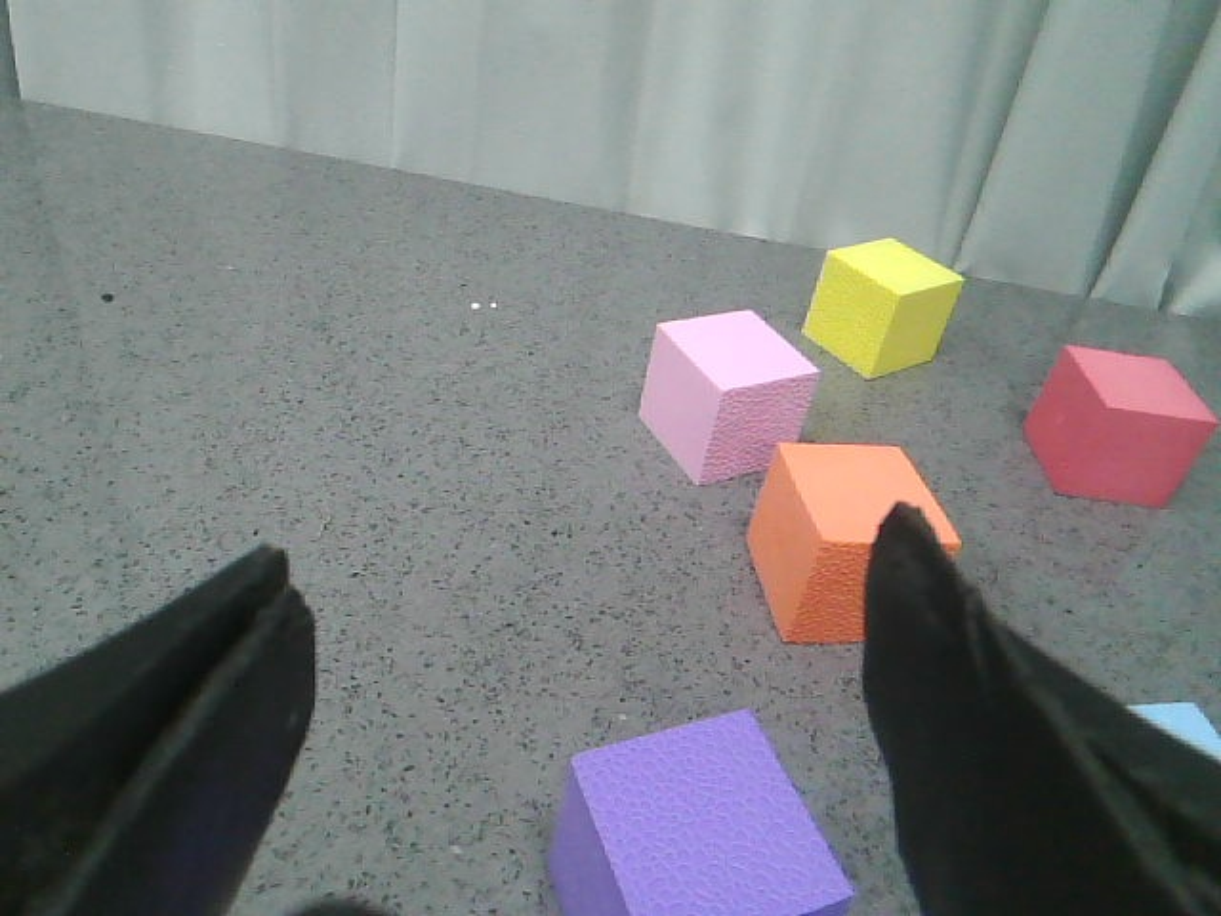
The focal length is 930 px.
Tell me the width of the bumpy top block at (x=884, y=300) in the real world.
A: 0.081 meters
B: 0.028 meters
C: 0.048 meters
A
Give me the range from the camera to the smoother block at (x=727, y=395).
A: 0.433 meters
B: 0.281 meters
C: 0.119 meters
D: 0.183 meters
A
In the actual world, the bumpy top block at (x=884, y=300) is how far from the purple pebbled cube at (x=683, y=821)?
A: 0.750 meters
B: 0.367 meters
B
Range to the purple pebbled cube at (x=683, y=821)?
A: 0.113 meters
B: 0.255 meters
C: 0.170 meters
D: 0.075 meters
B
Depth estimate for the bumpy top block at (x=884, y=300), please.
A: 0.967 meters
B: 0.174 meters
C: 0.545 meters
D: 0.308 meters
C
